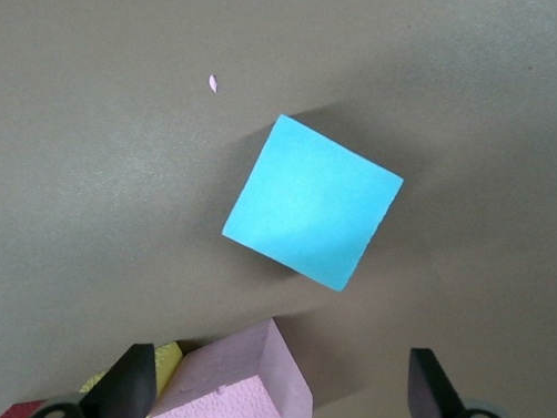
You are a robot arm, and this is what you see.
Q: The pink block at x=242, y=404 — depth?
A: Depth: 20.5 centimetres.
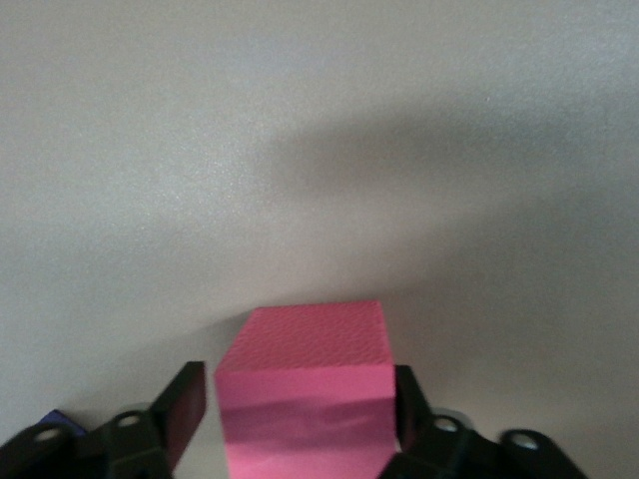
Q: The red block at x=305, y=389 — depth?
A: Depth: 12.9 centimetres.
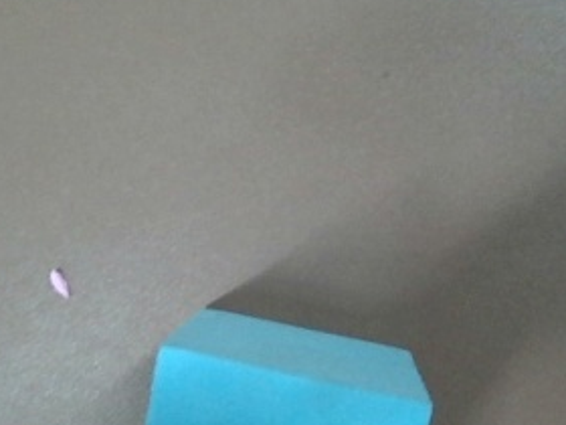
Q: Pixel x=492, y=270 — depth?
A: Depth: 22.1 centimetres.
